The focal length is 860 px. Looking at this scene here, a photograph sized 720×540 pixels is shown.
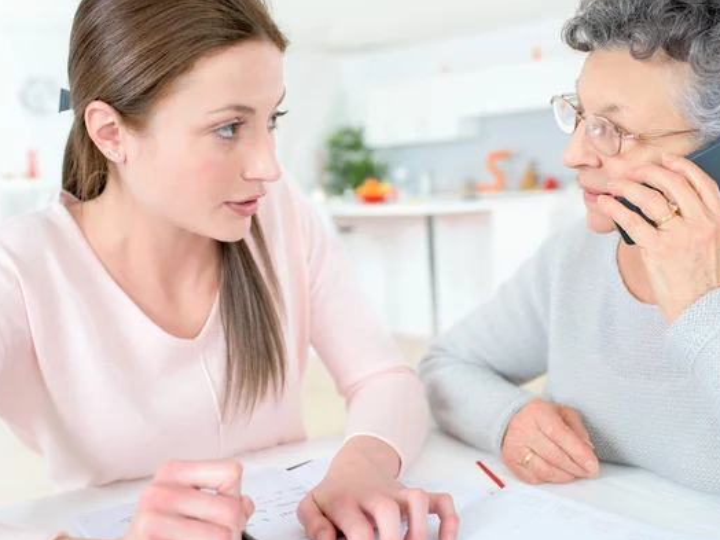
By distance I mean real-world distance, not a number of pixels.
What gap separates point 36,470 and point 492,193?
13.5ft

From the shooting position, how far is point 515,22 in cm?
651

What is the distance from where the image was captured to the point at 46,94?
252 inches

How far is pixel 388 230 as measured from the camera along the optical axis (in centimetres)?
646

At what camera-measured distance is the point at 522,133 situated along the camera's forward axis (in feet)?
21.5

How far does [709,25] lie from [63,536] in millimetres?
954

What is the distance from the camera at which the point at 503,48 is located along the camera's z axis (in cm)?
674

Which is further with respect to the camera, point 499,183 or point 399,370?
point 499,183

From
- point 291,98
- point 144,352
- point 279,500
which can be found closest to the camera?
point 279,500

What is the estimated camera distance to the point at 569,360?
1320mm

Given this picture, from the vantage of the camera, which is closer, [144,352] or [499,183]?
[144,352]

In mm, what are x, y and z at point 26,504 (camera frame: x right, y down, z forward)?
(-417, 294, 1075)

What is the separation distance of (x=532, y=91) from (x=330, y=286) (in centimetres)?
496

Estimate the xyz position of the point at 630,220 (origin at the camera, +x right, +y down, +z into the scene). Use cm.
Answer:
(33, -6, 105)

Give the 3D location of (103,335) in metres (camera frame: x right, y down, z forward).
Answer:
(-0.37, 0.09, 1.23)

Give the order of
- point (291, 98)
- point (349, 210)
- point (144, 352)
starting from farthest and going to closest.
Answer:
point (291, 98)
point (349, 210)
point (144, 352)

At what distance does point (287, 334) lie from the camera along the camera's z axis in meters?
1.41

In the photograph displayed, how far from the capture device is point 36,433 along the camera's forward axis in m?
1.27

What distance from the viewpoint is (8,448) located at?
11.8ft

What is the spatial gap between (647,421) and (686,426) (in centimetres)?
6

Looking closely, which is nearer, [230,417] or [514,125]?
[230,417]

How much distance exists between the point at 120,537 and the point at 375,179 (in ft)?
20.7

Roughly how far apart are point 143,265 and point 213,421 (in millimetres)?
261
